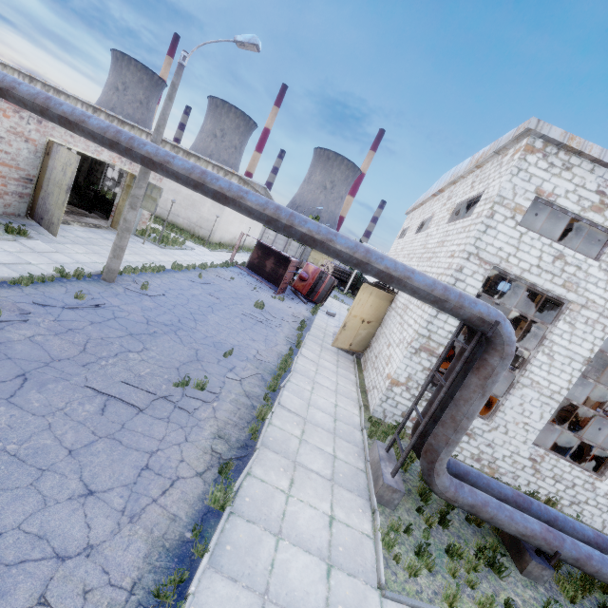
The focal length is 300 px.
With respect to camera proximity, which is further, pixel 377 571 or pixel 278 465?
pixel 278 465

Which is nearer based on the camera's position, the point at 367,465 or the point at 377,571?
the point at 377,571

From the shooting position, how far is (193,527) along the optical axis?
15.9 ft

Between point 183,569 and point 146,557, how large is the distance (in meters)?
0.66

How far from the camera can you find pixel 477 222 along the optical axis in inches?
419

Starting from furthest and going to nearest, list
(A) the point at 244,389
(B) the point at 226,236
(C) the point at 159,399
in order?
(B) the point at 226,236 > (A) the point at 244,389 > (C) the point at 159,399

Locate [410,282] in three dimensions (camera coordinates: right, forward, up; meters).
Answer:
(2.32, 6.59, 0.46)

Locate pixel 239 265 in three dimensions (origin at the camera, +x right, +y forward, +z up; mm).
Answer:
(-6104, 28938, 3662)

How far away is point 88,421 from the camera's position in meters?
5.91

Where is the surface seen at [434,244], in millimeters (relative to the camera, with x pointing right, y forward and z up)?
(6274, 14602, 2852)

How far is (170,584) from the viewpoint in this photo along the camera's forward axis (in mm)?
4051

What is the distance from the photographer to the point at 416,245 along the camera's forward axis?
60.2ft

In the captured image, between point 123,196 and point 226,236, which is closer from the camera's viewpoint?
point 123,196

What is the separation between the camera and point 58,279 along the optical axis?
10.6 m

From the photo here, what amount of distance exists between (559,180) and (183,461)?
13.4 metres

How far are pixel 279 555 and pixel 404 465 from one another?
5390 millimetres

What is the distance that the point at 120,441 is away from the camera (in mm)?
5812

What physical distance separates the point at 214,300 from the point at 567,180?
599 inches

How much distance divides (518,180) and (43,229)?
20.1 metres

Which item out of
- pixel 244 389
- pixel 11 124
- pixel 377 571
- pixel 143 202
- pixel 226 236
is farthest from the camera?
pixel 226 236

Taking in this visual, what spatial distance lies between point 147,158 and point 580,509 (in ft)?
60.0

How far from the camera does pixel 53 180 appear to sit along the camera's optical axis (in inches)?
555

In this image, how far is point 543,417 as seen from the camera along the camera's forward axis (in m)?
11.0
